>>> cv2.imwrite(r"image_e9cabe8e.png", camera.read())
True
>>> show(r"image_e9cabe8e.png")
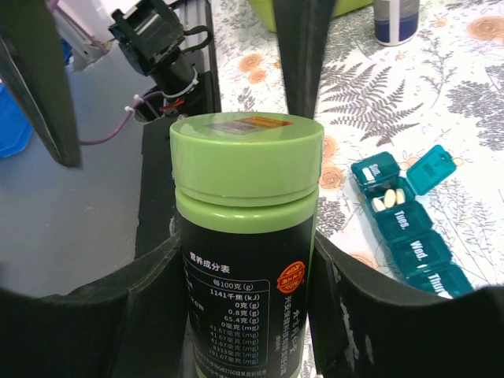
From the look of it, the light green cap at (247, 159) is 79 millimetres from the camera.
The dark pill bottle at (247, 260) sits 92 millimetres from the camera.
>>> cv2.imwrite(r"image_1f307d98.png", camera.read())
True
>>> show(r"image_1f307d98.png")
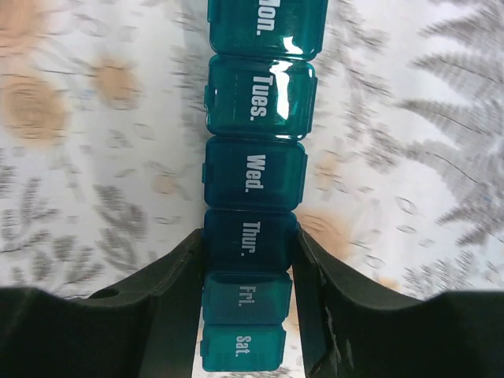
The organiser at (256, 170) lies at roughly 119 millimetres from the camera.
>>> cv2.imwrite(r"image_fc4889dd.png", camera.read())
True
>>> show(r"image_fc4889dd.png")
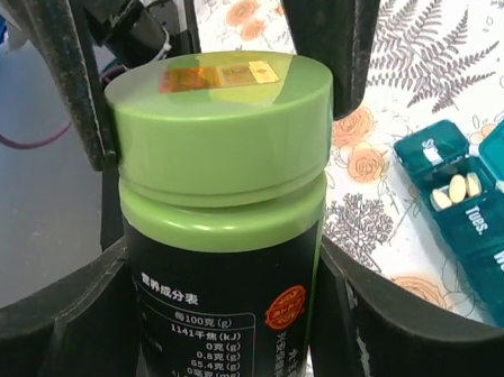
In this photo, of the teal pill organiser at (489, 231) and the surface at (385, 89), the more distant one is the surface at (385, 89).
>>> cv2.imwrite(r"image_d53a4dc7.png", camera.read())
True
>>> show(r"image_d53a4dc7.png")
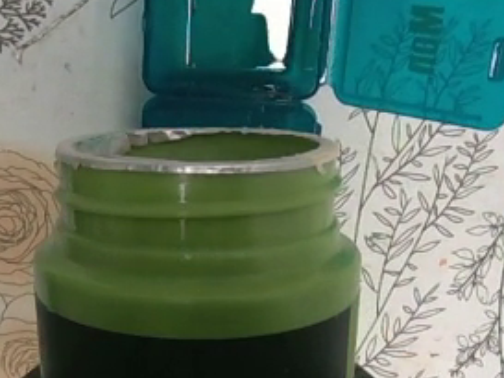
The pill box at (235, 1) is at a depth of 155 millimetres.
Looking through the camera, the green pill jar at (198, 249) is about 89 millimetres away.
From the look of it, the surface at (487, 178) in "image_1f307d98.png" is 154 millimetres from the camera.
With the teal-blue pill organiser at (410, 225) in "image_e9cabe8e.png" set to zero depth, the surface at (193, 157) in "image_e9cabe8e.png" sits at -169 millimetres.
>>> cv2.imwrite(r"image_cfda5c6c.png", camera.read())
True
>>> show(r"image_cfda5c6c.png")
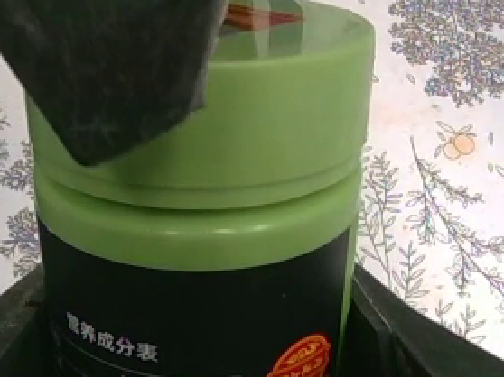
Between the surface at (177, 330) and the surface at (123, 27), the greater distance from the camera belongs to the surface at (177, 330).
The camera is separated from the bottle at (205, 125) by 81 millimetres.
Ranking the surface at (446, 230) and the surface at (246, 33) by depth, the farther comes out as the surface at (446, 230).
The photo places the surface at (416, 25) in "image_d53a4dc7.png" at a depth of 147 millimetres.
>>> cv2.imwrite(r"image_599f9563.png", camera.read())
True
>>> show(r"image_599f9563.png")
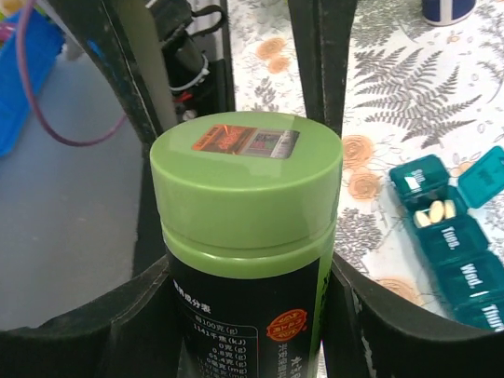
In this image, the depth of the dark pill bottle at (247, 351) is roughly 97 millimetres.
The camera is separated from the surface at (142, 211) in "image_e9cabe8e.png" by 407 millimetres.
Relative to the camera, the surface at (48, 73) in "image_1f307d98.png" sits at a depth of 127 millimetres.
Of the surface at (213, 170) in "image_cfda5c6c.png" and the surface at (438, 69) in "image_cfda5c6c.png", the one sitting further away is the surface at (438, 69) in "image_cfda5c6c.png".
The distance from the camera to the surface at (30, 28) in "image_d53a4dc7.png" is 171 millimetres.
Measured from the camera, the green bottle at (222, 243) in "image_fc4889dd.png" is 86 millimetres away.
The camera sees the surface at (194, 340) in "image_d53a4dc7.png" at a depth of 88 millimetres.
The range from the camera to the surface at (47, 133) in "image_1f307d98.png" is 134 millimetres.
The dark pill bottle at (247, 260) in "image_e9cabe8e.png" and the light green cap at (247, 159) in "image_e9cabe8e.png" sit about 32 millimetres from each other.
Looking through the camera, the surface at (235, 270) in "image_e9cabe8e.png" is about 94 millimetres away.
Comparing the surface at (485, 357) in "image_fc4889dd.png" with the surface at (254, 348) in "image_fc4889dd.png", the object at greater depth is the surface at (254, 348) in "image_fc4889dd.png".
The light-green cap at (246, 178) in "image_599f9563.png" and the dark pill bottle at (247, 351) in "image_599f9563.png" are 50 millimetres apart.
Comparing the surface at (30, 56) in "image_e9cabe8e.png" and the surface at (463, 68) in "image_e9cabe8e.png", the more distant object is the surface at (463, 68) in "image_e9cabe8e.png".
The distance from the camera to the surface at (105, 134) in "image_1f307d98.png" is 136 millimetres.
